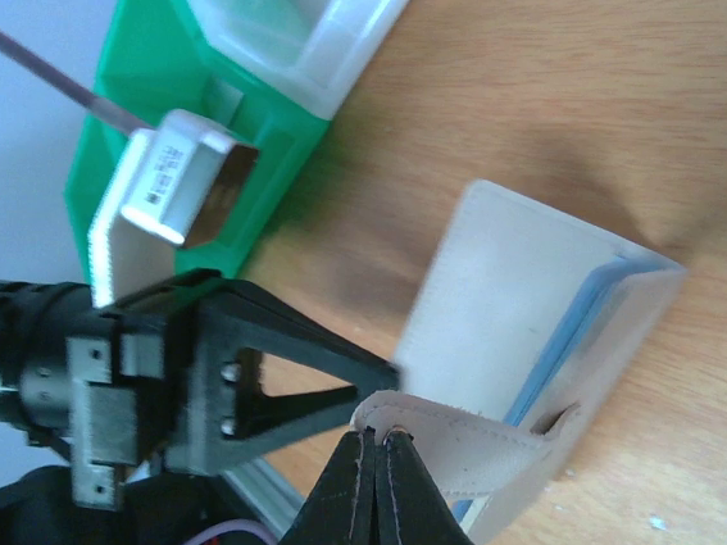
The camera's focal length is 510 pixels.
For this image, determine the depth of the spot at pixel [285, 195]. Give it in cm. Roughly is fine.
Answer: 34 cm
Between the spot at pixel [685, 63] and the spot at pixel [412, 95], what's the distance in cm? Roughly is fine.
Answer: 12 cm
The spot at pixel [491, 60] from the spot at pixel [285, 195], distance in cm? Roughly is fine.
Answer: 16 cm
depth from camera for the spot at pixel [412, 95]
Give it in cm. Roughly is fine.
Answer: 26 cm
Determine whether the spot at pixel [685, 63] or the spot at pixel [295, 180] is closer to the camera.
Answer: the spot at pixel [685, 63]
